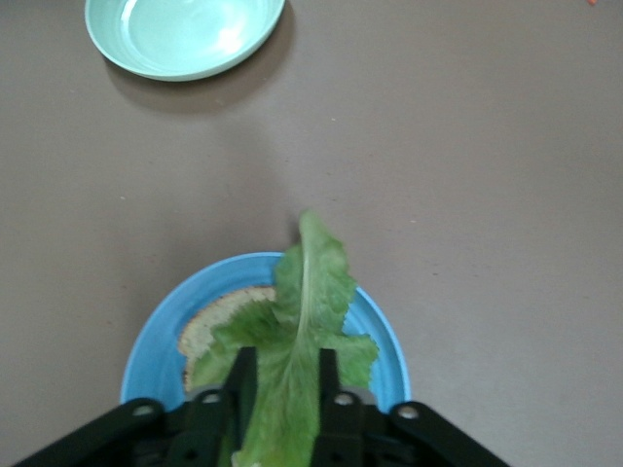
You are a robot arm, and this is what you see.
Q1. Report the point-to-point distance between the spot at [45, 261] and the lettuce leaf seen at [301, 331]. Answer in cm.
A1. 23.2 centimetres.

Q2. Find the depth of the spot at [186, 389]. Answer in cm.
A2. 26.2 centimetres.

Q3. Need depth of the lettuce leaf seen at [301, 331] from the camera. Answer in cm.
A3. 25.3 centimetres.

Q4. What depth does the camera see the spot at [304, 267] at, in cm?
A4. 26.1 centimetres.

